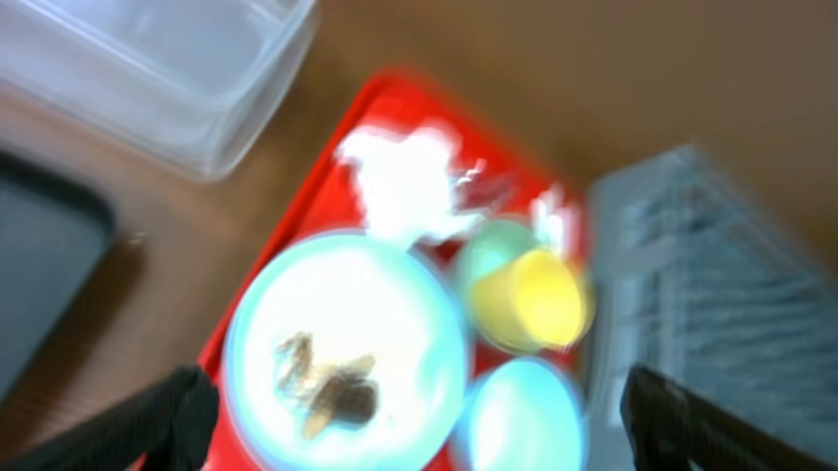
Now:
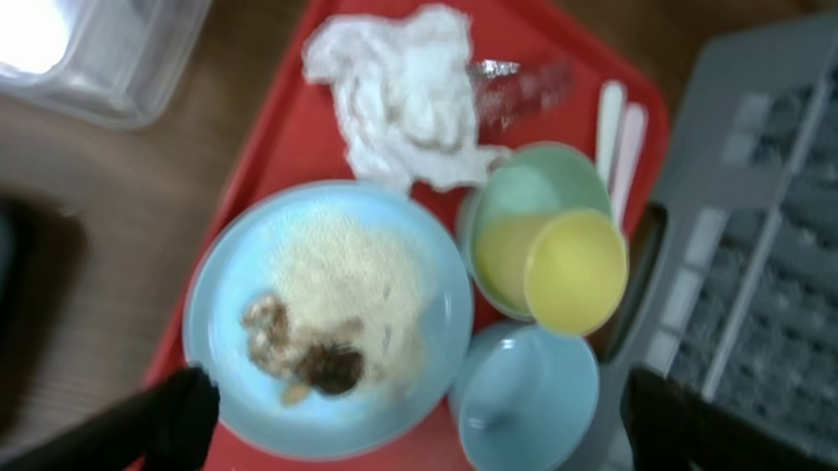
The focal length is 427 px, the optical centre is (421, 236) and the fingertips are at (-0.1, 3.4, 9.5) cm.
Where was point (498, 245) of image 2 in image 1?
[483, 291]
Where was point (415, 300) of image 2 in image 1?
[421, 342]
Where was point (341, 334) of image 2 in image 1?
[356, 365]
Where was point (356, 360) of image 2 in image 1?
[371, 393]
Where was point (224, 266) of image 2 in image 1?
[263, 295]
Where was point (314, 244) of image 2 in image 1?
[338, 282]
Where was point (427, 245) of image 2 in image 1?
[427, 293]
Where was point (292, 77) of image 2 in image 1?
[328, 160]
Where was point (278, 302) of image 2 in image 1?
[304, 333]
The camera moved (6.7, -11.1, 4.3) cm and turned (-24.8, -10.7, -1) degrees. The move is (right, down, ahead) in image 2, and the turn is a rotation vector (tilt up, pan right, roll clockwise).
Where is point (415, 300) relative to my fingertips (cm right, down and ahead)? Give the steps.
In image 1: (421, 342)
Lens distortion: small
Corrected for the turn = (421, 342) rotated by (24.8, 10.7, 1) degrees = (502, 154)
Shift in y = 154 - 300 = -146 px
Pixels from centre = 154 - 236 = -82 px
Depth = (focal length × move down - pixels from centre × move ahead) / shift = (427 × (-11.1) - (-82) × 4.3) / (-146) = (-4739.7 - (-352.6)) / (-146) = -4387.1 / (-146) = 30.0 cm
Right of the camera = (x - centre x) × depth / focal length = (415 - 421) × 30.0 / 427 = -0.4 cm
Down from the camera = (y - centre y) × depth / focal length = (300 - 236) × 30.0 / 427 = 4.5 cm
From the fingertips = (right, down, depth) - fingertips = (-0.4, 4.5, 30.0) - (-0.1, 3.4, 9.5) = (-0.3, 1.1, 20.5) cm
Between the fingers? no
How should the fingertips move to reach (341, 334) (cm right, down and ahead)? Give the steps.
In image 1: (356, 365)
Lens distortion: small
Corrected for the turn = (356, 365) rotated by (24.8, 10.7, 1) degrees = (438, 175)
Shift in y = 175 - 334 = -159 px
Pixels from centre = 175 - 236 = -61 px
Depth = (focal length × move down - pixels from centre × move ahead) / shift = (427 × (-11.1) - (-61) × 4.3) / (-159) = (-4739.7 - (-262.3)) / (-159) = -4477.4 / (-159) = 28.2 cm
Right of the camera = (x - centre x) × depth / focal length = (341 - 421) × 28.2 / 427 = -5.3 cm
Down from the camera = (y - centre y) × depth / focal length = (334 - 236) × 28.2 / 427 = 6.5 cm
From the fingertips = (right, down, depth) - fingertips = (-5.3, 6.5, 28.2) - (-0.1, 3.4, 9.5) = (-5.2, 3.1, 18.7) cm
Between the fingers? no
